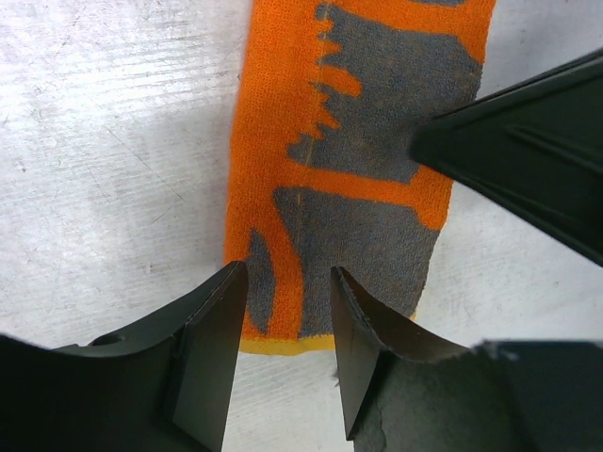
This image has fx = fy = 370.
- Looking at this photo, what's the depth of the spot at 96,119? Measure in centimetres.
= 16.6
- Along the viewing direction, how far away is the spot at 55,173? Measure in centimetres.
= 16.8
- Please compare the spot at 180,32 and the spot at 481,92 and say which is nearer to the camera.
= spot at 180,32
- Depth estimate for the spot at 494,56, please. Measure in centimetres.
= 21.3
